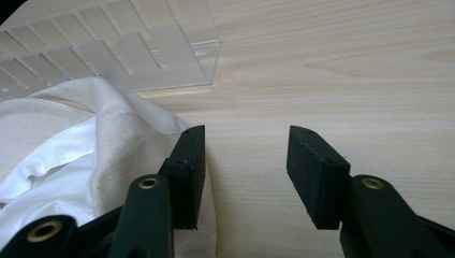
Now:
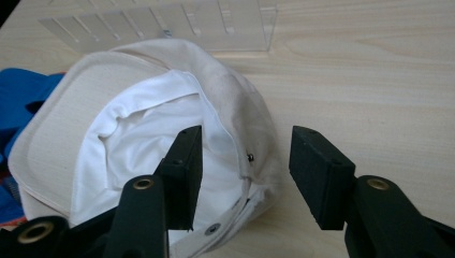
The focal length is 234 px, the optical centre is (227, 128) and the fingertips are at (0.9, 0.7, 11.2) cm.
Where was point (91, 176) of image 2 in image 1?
out of view
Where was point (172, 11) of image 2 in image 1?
[97, 52]
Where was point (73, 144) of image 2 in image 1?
out of view
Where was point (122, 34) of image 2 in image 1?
[53, 81]
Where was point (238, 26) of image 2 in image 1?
[172, 62]
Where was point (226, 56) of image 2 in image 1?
[167, 94]
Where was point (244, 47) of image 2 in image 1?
[184, 84]
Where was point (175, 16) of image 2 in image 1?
[104, 59]
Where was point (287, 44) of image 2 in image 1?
[231, 75]
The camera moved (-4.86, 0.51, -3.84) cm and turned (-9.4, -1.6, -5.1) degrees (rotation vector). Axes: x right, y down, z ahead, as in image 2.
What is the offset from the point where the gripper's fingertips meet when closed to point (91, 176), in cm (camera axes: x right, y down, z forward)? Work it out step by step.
In image 1: out of view, so can't triangulate
Depth by eye ≈ 22.4 cm
Right of the camera = (x - centre x) × depth / focal length = (91 - 227) × 22.4 / 234 = -13.0 cm
Down from the camera = (y - centre y) × depth / focal length = (176 - 128) × 22.4 / 234 = 4.6 cm
From the fingertips = (right, down, depth) - fingertips = (-13.0, 4.6, 22.4) - (0.9, 0.7, 11.2) = (-13.9, 3.9, 11.2) cm
Between the fingers? no
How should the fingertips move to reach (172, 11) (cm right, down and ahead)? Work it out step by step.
In image 1: (97, 52)
Lens distortion: small
Corrected for the turn = (97, 52) rotated by (9.4, 1.6, 5.1) degrees = (106, -4)
Parallax in x = 106 - 172 = -66 px
Pixels from centre = 106 - 227 = -121 px
Depth = (focal length × move right - pixels from centre × move ahead) / parallax = (234 × (-4.86) - (-121) × (-3.84)) / (-66) = (-1137.24 - 464.64) / (-66) = -1601.88 / (-66) = 24.3 cm
Right of the camera = (x - centre x) × depth / focal length = (172 - 227) × 24.3 / 234 = -5.7 cm
Down from the camera = (y - centre y) × depth / focal length = (11 - 128) × 24.3 / 234 = -12.2 cm
From the fingertips = (right, down, depth) - fingertips = (-5.7, -12.2, 24.3) - (0.9, 0.7, 11.2) = (-6.6, -12.9, 13.1) cm
Between the fingers? no
